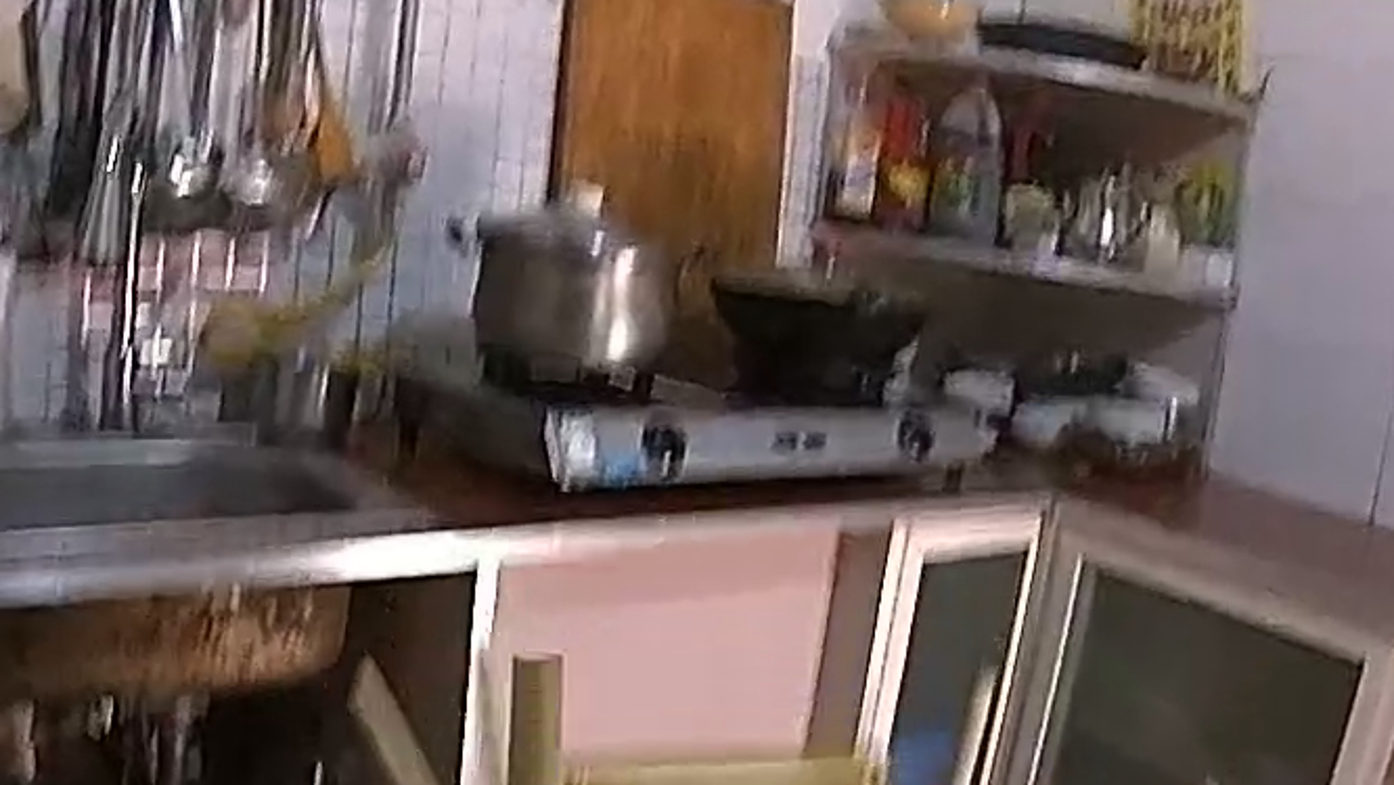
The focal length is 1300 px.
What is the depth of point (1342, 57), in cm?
172.6
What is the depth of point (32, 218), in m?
1.392
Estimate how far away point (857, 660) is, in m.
1.592
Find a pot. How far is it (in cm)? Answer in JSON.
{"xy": [578, 300], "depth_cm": 143.1}
